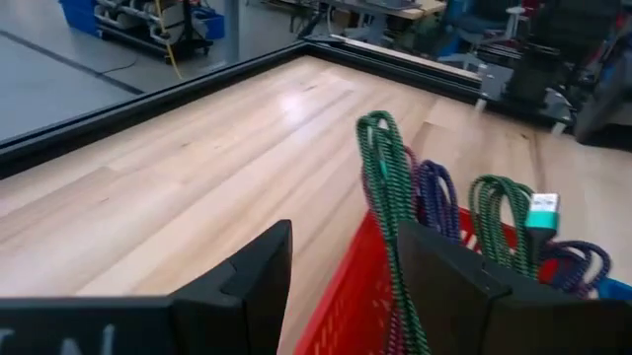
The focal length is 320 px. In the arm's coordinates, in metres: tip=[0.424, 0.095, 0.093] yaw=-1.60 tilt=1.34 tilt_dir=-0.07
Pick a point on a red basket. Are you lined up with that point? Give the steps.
Red basket: at (346, 290)
Where the gripper would land if it went straight down: (327, 308)
Error right in the picture ~ 0.011 m
Error up in the picture ~ 0.018 m
Picture right, in the arm's axes = (cos(yaw), sin(yaw)) = (cos(-1.60), sin(-1.60)) = (-0.029, -1.000)
Picture up, in the arm's axes = (-sin(yaw), cos(yaw)) = (1.000, -0.029)
Move = error right * picture right + error up * picture up = 0.011 * (-0.029, -1.000) + 0.018 * (1.000, -0.029) = (0.018, -0.012) m
Goal = tip + move = (0.424, 0.095) + (0.018, -0.012) = (0.442, 0.083) m
Length of the move = sqrt(0.018**2 + (-0.012)**2) = 0.022 m
Lined up (within 0.02 m)? 0.022 >= 0.02, so no
